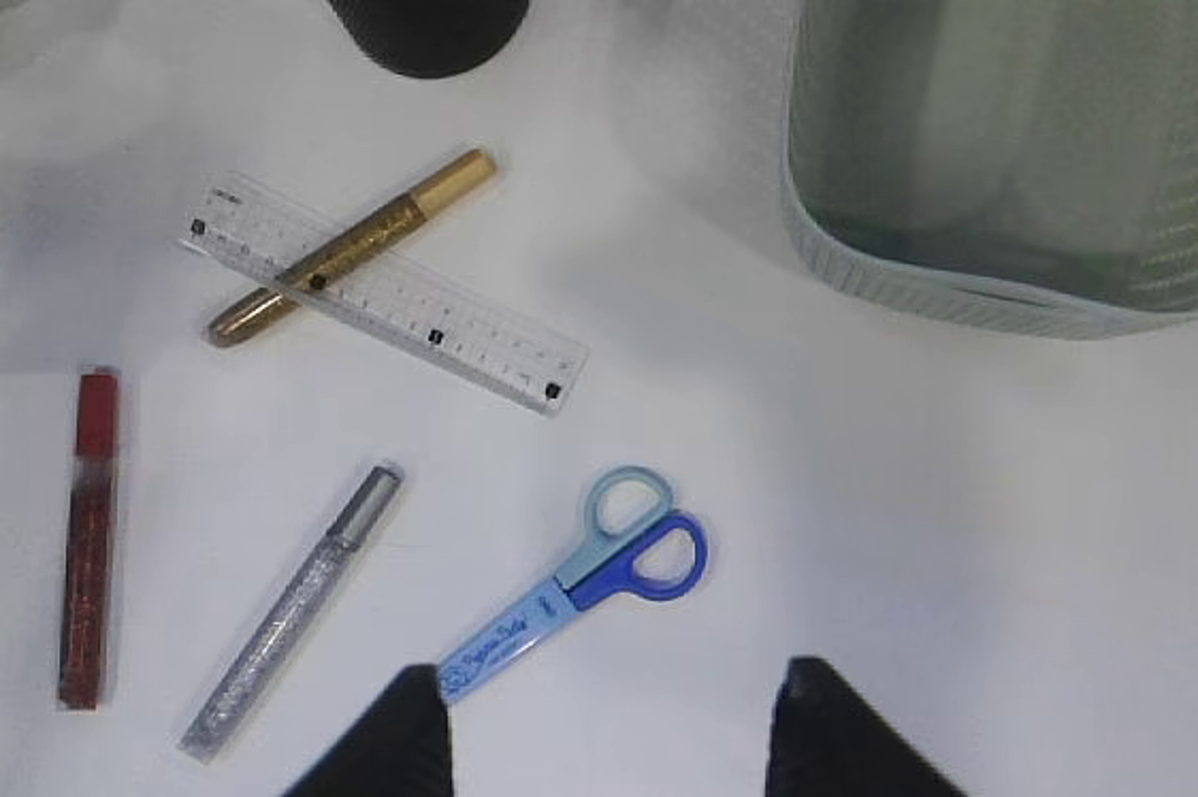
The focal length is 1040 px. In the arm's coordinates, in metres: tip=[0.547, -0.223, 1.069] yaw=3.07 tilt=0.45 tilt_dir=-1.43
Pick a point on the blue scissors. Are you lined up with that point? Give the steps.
Blue scissors: pixel (565, 597)
Spot straight below the gripper: (663, 549)
Error right in the image: about -0.036 m
Error up in the image: about -0.018 m
Image right, in the arm's axes = (cos(yaw), sin(yaw)) = (cos(3.07), sin(3.07)) = (-0.997, 0.072)
Image up, in the arm's axes = (-sin(yaw), cos(yaw)) = (-0.072, -0.997)
Move = error right * image right + error up * image up = -0.036 * (-0.997, 0.072) + (-0.018) * (-0.072, -0.997) = (0.037, 0.015) m
Goal = tip + move = (0.547, -0.223) + (0.037, 0.015) = (0.584, -0.208) m
Length of the move = sqrt(0.037^2 + 0.015^2) = 0.040 m
Lined up (within 0.02 m)? 0.040 >= 0.02, so no
